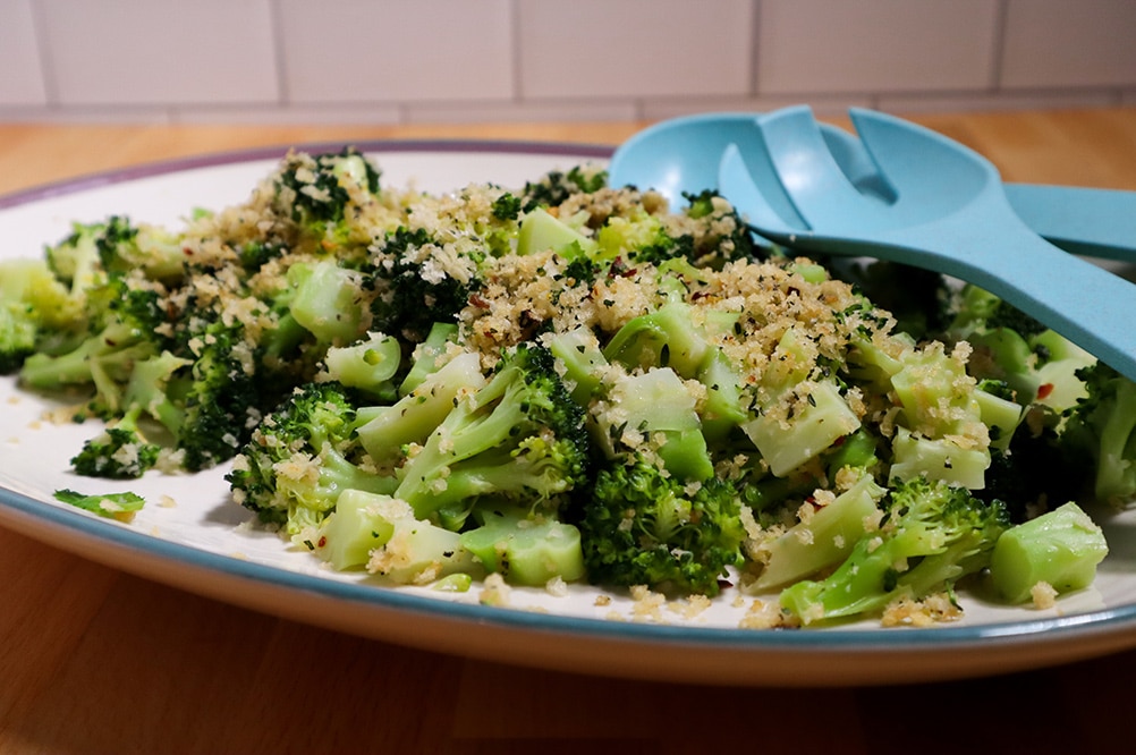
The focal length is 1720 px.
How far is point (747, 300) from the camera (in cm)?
42.0
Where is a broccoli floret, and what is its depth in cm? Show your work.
Location: (906, 552)
Opposite edges: (794, 613), (999, 502)
Size in pixels = sqrt((999 - 794)**2 + (613 - 502)**2) = 233 px
True size ~ 5.0 cm
Distance = focal length * true size / size in pixels = 1720 * 5.0 / 233 = 36.9 cm
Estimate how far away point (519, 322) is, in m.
0.415
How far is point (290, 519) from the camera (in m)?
0.402
